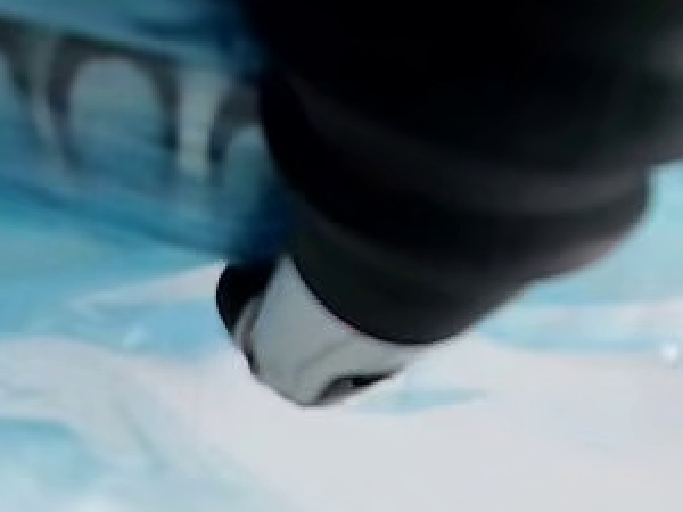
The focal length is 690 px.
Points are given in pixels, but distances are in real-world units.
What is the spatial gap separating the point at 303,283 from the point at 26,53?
5.5cm

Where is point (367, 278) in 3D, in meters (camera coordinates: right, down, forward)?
(0.004, 0.003, 0.101)

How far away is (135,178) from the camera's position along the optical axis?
4.65 inches

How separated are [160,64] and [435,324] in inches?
2.15

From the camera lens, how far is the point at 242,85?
105mm

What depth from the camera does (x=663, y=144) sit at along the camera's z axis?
0.083 m

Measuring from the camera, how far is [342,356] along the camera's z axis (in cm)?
11.0

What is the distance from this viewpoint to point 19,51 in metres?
0.102

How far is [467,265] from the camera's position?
0.312 ft

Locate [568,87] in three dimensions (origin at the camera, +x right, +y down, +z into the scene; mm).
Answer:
(25, -19, 86)

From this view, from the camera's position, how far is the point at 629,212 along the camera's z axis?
0.290 ft

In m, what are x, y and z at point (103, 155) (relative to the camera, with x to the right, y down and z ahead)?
(-0.041, -0.018, 0.117)

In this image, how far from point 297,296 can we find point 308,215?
15 millimetres

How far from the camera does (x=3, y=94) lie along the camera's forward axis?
0.108m

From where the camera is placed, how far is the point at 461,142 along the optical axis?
90 mm
